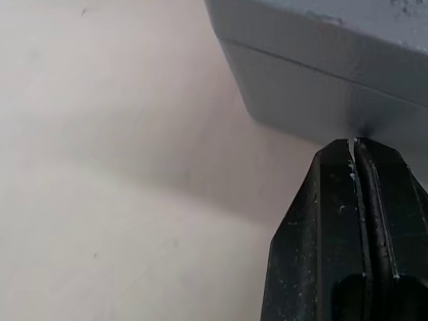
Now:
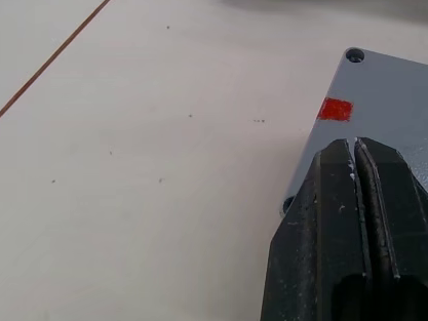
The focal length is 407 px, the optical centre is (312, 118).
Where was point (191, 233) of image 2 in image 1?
[120, 77]
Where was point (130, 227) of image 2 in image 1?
[37, 73]
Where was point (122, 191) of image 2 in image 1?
[25, 29]
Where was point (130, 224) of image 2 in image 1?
[37, 69]
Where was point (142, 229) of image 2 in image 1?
[52, 75]
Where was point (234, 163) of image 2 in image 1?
out of view
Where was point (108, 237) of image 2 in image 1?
[5, 86]
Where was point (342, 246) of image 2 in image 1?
on the gripper
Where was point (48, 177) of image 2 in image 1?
out of view
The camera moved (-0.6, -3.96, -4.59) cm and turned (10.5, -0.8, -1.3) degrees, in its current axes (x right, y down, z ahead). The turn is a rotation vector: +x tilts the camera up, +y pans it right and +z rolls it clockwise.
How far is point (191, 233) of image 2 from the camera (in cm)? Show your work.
In image 1: (120, 77)
Lens distortion: small
Without the rotation = (120, 77) rotated by (-10.5, 0.8, 1.3) degrees = (128, 148)
Disparity in y = 148 − 233 = -85 px
Pixels from centre = 148 − 118 = 30 px
Depth = (focal length × move down − pixels from centre × move ahead) ÷ disparity = (407 × (-3.96) − 30 × (-4.59)) ÷ (-85) = (-1611.72 − (-137.7)) ÷ (-85) = -1474.02 ÷ (-85) = 17.3 cm
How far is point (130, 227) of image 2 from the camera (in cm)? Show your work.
In image 1: (37, 73)
Lens distortion: too large to triangulate
Estimated depth ≈ 17.3 cm
